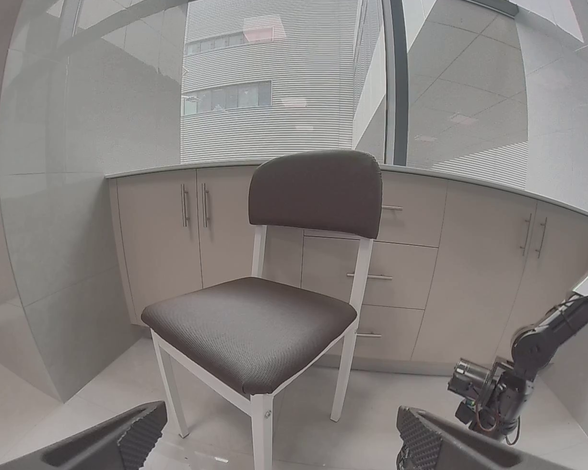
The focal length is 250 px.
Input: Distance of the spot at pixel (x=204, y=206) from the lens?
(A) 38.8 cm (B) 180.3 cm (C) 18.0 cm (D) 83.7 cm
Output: D
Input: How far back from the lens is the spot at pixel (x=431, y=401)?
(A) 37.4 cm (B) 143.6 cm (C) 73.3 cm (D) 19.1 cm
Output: C
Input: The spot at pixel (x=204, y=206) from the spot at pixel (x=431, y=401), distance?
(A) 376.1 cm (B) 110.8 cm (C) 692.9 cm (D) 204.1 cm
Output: B
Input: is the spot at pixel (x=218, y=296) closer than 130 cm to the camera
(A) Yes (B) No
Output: A
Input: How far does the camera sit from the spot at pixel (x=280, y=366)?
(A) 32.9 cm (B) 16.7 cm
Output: A
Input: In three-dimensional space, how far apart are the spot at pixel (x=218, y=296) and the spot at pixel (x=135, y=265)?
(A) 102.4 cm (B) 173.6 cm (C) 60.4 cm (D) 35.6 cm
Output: C
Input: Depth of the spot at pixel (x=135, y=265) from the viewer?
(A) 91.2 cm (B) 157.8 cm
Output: A
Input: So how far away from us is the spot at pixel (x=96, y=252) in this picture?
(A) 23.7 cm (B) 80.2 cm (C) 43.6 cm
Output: B
